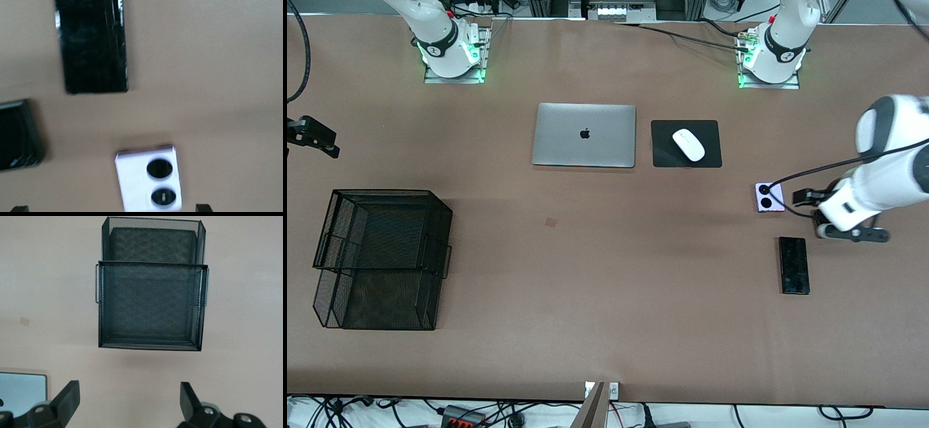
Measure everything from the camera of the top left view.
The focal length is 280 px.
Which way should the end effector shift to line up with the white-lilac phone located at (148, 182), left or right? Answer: Right
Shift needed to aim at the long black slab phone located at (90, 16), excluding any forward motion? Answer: 0.034 meters to the left, 0.145 meters up
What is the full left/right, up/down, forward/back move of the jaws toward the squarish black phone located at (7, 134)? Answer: 0.139 meters to the left, 0.011 meters up, 0.172 meters forward
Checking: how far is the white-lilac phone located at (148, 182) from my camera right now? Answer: 0.351 meters
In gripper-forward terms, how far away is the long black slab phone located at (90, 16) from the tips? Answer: 0.147 meters
